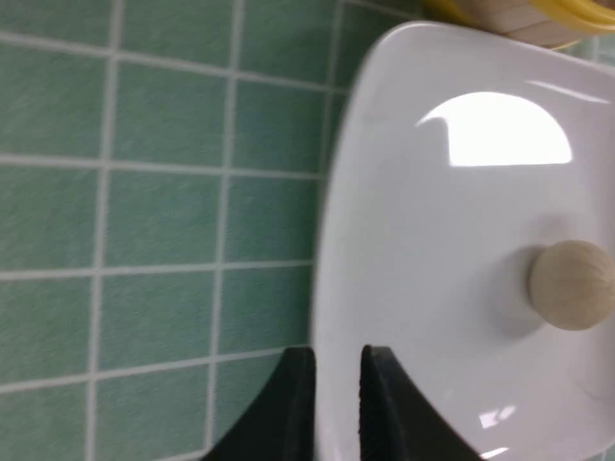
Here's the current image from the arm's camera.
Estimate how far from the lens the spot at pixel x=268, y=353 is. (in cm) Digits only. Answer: 25.4
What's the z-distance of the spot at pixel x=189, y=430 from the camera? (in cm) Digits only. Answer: 23.7
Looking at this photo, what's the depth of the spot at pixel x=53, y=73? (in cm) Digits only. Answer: 20.2
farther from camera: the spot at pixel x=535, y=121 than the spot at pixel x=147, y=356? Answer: yes
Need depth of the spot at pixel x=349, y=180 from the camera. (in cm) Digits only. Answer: 25.5
